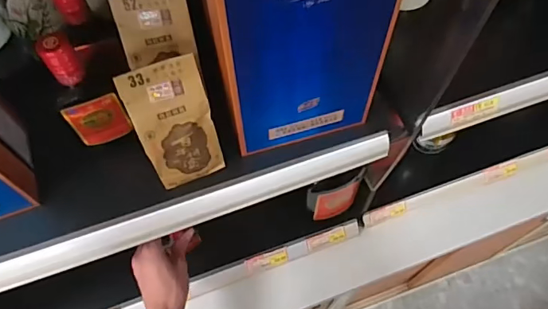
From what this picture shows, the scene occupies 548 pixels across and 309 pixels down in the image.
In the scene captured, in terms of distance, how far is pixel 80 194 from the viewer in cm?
51.4

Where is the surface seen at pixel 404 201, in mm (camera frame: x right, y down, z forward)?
(224, 80, 773)

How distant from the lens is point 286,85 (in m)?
0.43

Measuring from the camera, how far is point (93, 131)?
478 mm

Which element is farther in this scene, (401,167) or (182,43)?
(401,167)

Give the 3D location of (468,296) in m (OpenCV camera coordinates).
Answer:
(0.624, 0.456, 1.443)

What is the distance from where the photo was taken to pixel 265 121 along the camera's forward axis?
459 millimetres

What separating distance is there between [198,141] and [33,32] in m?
0.25

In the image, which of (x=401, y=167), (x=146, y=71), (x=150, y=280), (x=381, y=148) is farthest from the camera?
(x=401, y=167)

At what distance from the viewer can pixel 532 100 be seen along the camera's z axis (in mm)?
554

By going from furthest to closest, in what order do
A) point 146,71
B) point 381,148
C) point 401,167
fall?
point 401,167, point 381,148, point 146,71

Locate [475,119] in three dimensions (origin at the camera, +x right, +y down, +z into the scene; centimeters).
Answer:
(23.8, -4.2, 53.3)

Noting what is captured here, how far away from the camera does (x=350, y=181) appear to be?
67.3 cm

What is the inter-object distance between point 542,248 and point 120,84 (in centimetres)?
159.4

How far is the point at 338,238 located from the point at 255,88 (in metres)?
0.42

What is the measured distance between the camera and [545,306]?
1.42 metres

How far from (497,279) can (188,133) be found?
1.39m

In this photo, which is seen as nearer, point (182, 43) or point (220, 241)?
point (182, 43)

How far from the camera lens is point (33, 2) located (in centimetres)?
48.4

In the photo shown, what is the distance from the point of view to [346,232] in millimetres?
760

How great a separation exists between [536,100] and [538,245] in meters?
1.19

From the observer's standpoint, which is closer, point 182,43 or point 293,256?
point 182,43

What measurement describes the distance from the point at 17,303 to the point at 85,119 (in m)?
0.37
